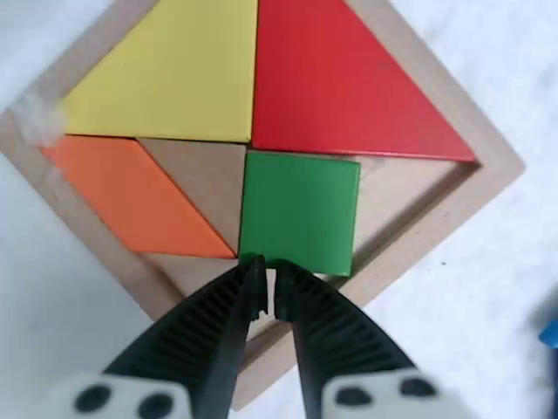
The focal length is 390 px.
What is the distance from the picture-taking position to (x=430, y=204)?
12.0 cm

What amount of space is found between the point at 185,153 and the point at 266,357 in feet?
0.23

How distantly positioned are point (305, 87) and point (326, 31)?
16 mm

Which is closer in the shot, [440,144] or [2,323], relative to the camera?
[440,144]

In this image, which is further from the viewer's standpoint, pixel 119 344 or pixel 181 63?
pixel 119 344

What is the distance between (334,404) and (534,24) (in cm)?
12.2

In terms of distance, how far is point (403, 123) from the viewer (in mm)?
114

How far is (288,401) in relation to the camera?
0.14 meters

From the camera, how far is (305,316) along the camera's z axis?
0.10 m

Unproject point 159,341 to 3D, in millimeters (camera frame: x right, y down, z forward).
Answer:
(-29, 30, 89)

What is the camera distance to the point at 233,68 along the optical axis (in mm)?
114

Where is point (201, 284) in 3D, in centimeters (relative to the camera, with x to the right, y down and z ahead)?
(-2.8, 2.4, 12.9)

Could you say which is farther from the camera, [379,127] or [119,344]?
[119,344]

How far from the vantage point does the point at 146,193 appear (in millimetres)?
120

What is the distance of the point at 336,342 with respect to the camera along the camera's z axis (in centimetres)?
8.7

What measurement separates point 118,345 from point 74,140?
0.227ft

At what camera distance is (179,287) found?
0.13m

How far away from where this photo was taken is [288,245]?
4.66 inches

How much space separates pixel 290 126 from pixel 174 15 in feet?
0.15

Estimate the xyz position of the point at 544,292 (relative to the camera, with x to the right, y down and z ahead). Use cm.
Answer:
(8.3, 2.7, 12.8)
